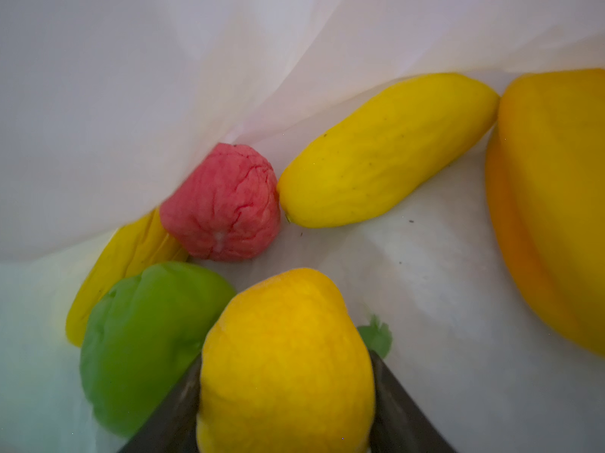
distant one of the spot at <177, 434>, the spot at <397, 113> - The spot at <397, 113>.
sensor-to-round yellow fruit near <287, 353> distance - 7 centimetres.
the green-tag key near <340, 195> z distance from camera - No green-tag key in view.
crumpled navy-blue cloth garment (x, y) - Not in this picture.
